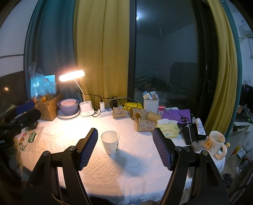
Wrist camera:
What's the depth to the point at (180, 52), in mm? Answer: 792 millimeters.
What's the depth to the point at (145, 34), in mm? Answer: 639 millimeters.
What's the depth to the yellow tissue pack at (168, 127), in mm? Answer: 433 millimeters.
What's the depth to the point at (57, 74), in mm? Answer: 604 millimeters.
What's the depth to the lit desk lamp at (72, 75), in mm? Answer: 457 millimeters.
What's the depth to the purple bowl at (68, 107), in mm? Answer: 555 millimeters.
